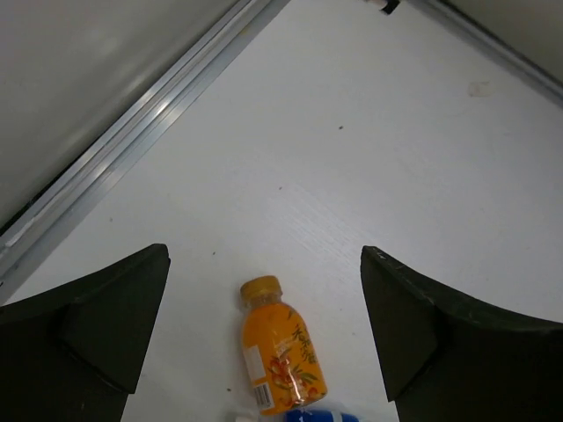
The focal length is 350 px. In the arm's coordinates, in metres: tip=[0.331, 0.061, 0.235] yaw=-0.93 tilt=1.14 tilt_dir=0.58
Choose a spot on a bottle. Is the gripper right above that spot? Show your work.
Bottle: at (280, 356)
Going straight down, the gripper lands at: (244, 282)
Gap right in the picture ≈ 0.030 m
Gap up in the picture ≈ -0.066 m
Picture right, in the arm's axes = (cos(yaw), sin(yaw)) = (cos(-0.93), sin(-0.93)) = (0.598, -0.802)
Picture up, in the arm's axes = (-sin(yaw), cos(yaw)) = (0.802, 0.598)
Move = gap right · picture right + gap up · picture up = 0.030 · (0.598, -0.802) + (-0.066) · (0.802, 0.598) = (-0.035, -0.064) m
New position = tip + move = (0.331, 0.061) + (-0.035, -0.064) = (0.296, -0.003) m
Distance to move = √((-0.035)² + (-0.064)²) = 0.073 m
Lined up (within 0.02 m)? 0.073 ≥ 0.02, so no
